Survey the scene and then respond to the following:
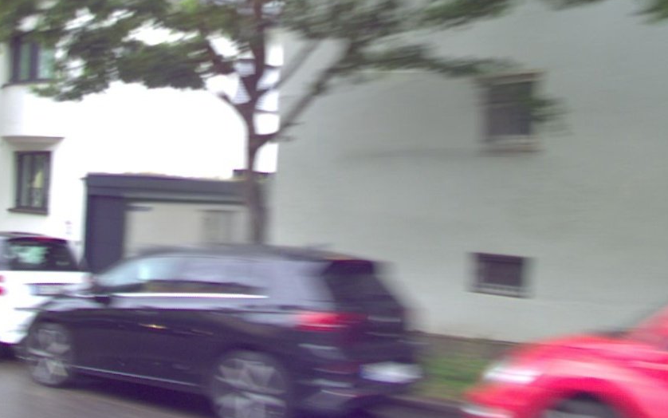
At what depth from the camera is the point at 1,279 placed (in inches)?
351

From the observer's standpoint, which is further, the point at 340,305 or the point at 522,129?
the point at 522,129

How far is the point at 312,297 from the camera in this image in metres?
5.92

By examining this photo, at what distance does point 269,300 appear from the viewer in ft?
20.6

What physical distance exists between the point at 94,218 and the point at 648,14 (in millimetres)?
11774

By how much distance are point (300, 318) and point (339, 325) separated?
292mm

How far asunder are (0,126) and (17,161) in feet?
3.37

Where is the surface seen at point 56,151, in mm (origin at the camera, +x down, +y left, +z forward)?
(-1326, 6505, 17942)

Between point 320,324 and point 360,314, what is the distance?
0.40 meters

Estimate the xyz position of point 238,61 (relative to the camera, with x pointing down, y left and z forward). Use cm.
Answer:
(-176, 120, 976)

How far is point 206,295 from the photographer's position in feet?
21.2

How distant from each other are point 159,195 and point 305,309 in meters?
10.9

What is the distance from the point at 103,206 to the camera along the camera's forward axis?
17.3 metres

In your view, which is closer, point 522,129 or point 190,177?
point 522,129

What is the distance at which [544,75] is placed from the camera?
38.7 ft

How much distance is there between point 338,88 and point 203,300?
24.8ft

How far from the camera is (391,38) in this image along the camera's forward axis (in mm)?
9202

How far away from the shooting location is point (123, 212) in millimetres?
16847

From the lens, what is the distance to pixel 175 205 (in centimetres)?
1666

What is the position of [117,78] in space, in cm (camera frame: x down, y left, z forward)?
(-171, 292, 1042)

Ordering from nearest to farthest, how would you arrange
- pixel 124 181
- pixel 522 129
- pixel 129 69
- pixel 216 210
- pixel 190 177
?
pixel 129 69
pixel 522 129
pixel 216 210
pixel 124 181
pixel 190 177

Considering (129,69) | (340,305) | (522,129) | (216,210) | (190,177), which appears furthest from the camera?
(190,177)
